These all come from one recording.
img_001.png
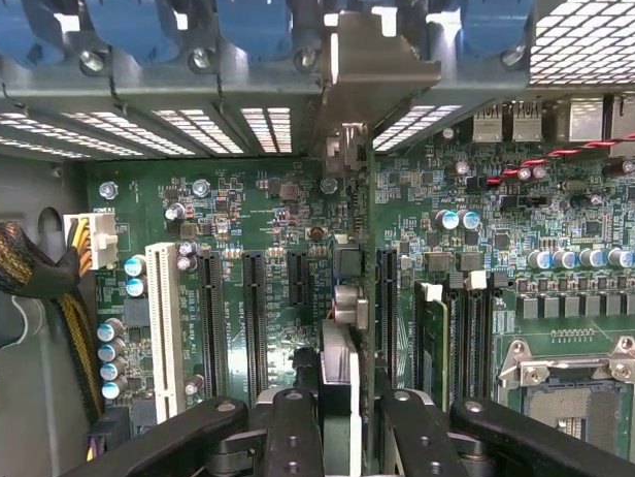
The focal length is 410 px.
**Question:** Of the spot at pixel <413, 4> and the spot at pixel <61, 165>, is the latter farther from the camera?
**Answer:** yes

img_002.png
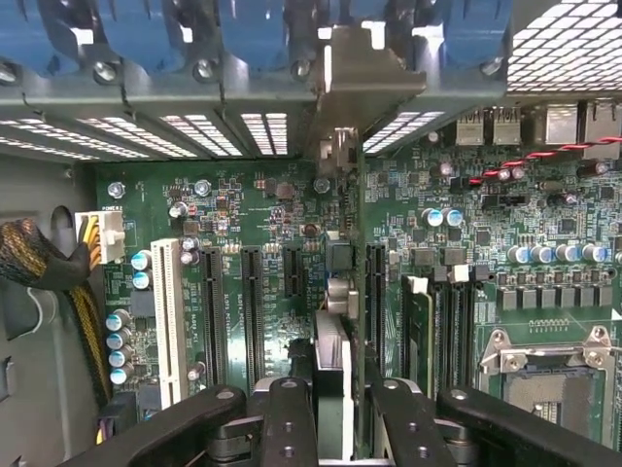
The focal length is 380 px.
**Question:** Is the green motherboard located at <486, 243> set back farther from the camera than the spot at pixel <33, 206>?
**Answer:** yes

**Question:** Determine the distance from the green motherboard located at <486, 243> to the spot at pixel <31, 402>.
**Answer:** around 0.215 meters

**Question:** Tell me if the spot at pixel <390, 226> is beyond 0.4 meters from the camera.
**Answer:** no

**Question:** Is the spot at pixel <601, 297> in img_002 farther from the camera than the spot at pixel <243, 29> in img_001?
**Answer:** yes

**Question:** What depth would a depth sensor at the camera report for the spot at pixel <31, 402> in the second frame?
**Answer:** around 0.148 meters

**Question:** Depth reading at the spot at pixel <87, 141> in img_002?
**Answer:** around 0.127 meters

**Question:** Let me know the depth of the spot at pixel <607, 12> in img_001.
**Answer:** around 0.096 meters

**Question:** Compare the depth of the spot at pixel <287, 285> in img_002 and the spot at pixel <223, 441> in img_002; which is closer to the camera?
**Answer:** the spot at pixel <223, 441> in img_002

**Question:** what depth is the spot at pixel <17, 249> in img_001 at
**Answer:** around 0.120 meters

